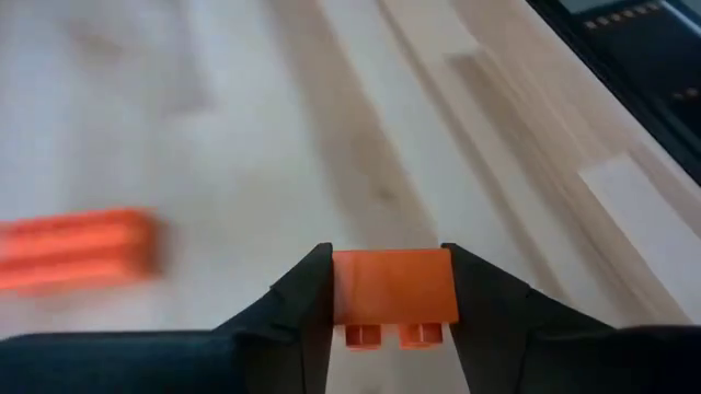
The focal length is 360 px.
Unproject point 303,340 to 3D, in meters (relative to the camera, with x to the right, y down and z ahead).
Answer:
(-0.009, 0.025, 0.063)

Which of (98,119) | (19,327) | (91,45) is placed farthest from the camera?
(91,45)

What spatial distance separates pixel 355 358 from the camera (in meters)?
0.14

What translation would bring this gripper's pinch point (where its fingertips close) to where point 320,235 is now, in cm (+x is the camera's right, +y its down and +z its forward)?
(-2.5, -0.3, 5.5)

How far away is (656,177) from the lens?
17.6 cm

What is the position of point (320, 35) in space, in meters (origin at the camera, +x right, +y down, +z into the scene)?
(-0.021, -0.104, 0.223)

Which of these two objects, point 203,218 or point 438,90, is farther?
point 438,90

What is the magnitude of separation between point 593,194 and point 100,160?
0.25 metres

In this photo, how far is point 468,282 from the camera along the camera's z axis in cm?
8.2

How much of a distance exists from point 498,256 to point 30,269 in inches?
7.66

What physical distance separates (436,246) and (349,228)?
41 mm

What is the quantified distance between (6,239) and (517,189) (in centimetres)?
22.4

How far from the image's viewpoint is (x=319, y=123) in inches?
7.60

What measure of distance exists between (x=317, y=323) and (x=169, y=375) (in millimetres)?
39

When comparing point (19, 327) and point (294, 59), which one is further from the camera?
point (294, 59)

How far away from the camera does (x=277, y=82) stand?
20.6 cm

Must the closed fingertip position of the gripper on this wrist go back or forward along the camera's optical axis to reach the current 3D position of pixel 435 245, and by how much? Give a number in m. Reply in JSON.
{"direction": "forward", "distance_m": 0.052}

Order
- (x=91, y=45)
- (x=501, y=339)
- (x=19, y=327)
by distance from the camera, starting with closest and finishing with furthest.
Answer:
(x=501, y=339) → (x=19, y=327) → (x=91, y=45)

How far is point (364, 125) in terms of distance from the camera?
0.631 feet

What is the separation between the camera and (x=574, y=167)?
7.03 inches

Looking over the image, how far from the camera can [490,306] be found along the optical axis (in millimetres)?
72

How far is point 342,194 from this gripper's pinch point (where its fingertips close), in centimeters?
7.0

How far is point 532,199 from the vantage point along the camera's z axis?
17.1cm

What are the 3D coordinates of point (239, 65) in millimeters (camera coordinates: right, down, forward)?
(-69, -82, 213)

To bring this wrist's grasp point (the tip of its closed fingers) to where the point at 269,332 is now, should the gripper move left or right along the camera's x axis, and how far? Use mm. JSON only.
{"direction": "left", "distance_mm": 24}

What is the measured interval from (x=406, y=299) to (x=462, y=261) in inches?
0.69

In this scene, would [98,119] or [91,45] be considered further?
[91,45]
